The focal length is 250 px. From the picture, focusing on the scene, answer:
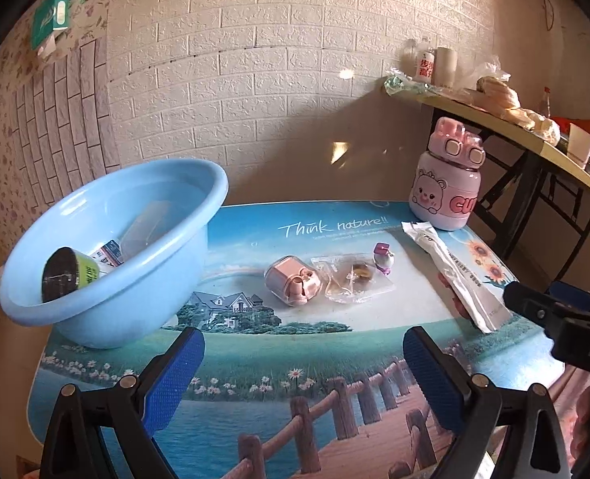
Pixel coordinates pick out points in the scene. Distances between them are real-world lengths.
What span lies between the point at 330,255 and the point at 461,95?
0.523m

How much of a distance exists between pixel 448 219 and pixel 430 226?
31 millimetres

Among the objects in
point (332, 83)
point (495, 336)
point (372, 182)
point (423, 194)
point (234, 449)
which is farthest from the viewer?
point (372, 182)

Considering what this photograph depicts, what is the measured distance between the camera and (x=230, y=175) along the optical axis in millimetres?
792

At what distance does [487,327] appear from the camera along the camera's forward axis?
0.571ft

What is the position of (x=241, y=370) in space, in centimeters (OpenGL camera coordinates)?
(-4.0, -9.4, -15.9)

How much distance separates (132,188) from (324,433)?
337mm

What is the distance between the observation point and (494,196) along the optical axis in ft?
1.526

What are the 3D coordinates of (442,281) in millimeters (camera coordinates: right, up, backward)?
(165, -44, -237)

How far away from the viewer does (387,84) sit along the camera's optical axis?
0.531m

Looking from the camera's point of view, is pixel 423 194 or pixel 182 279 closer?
pixel 182 279

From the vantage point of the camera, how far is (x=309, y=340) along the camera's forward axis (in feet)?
0.598

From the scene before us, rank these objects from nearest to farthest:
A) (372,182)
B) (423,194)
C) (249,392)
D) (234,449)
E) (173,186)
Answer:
1. (234,449)
2. (249,392)
3. (173,186)
4. (423,194)
5. (372,182)

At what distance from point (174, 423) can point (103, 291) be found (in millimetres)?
103

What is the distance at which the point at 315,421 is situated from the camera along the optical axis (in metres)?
0.128

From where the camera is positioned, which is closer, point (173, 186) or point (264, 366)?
point (264, 366)

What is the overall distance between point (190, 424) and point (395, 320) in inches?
7.32

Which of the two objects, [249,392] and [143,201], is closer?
[249,392]

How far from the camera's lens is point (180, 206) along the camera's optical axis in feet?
0.876

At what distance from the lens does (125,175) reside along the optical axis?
264 mm

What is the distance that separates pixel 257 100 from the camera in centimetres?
65.6

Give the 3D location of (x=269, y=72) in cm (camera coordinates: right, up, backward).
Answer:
(-7.8, 49.6, -60.5)

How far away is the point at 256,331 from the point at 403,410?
0.130 meters
